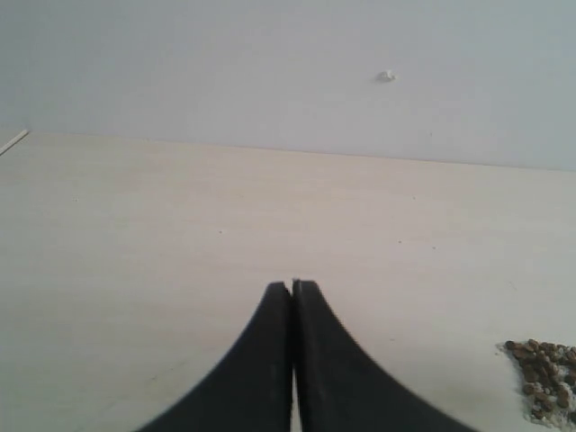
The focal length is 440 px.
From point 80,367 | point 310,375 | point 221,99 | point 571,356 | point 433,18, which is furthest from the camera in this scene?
point 221,99

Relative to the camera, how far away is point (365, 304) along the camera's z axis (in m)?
0.41

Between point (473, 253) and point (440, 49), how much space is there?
0.28 metres

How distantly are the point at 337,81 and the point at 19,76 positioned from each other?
0.45 meters

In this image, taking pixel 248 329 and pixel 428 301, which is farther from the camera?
pixel 428 301

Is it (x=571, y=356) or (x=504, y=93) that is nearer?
(x=571, y=356)

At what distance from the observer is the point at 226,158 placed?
2.123ft

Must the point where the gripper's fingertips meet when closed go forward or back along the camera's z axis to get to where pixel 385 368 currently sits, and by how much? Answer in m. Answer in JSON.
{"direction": "forward", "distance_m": 0.227}

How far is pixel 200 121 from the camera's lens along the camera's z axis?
2.169 feet

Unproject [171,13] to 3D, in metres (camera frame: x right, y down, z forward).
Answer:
(-0.148, -0.234, 0.575)

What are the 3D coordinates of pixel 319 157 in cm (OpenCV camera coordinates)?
(5.0, -6.0, 67.7)

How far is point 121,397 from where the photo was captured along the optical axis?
310 mm

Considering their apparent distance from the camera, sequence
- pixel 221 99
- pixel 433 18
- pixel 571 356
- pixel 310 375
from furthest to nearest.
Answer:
pixel 221 99 → pixel 433 18 → pixel 571 356 → pixel 310 375

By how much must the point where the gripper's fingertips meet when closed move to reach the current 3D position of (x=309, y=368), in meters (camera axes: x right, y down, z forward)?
(0.002, -0.002, -0.043)

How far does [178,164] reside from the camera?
24.48 inches

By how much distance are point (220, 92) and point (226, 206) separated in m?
0.19

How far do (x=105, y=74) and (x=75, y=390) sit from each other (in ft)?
1.47

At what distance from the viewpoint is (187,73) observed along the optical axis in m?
0.62

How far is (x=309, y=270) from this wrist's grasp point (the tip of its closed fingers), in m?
0.33

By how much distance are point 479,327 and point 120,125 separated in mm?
548

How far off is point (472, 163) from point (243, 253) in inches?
16.60

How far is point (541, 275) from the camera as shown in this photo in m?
0.46

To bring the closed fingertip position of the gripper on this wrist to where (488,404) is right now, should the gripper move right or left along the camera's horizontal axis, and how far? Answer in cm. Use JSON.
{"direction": "right", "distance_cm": 14.6}

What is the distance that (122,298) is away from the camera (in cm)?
39.1

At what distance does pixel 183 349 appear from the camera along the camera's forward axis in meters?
0.35

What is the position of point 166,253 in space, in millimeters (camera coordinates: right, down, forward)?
(-122, 58, 450)
